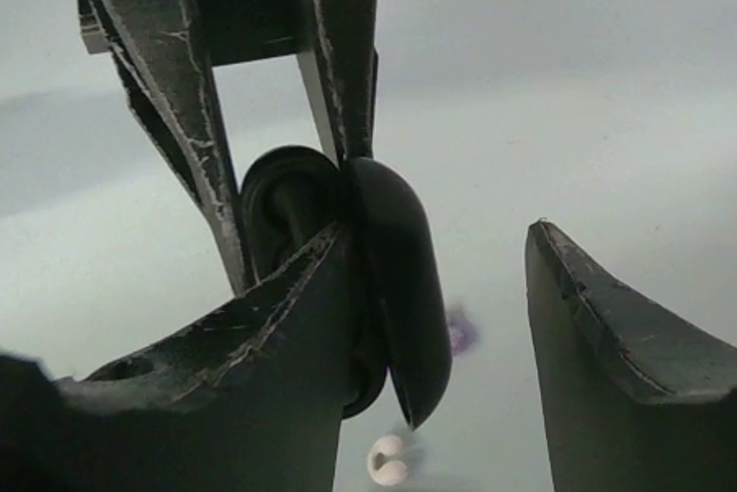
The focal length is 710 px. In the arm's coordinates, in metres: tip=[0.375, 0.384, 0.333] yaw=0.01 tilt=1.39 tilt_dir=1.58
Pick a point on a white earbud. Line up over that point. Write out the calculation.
White earbud: pixel (388, 469)
Going straight down, the gripper lands at: (441, 235)
Error right in the image ≈ -0.014 m
Error up in the image ≈ -0.019 m
Image right, in the arm's axes = (cos(yaw), sin(yaw)) = (cos(0.01), sin(0.01)) = (1.000, 0.010)
Image up, in the arm's axes = (-sin(yaw), cos(yaw)) = (-0.010, 1.000)
Move = error right × image right + error up × image up = -0.014 × (1.000, 0.010) + (-0.019) × (-0.010, 1.000) = (-0.014, -0.019) m
Goal = tip + move = (0.375, 0.384) + (-0.014, -0.019) = (0.361, 0.365) m
Length of the move = √((-0.014)² + (-0.019)²) = 0.024 m
Lined up before the move (within 0.02 m)? 0.024 ≥ 0.02, so no
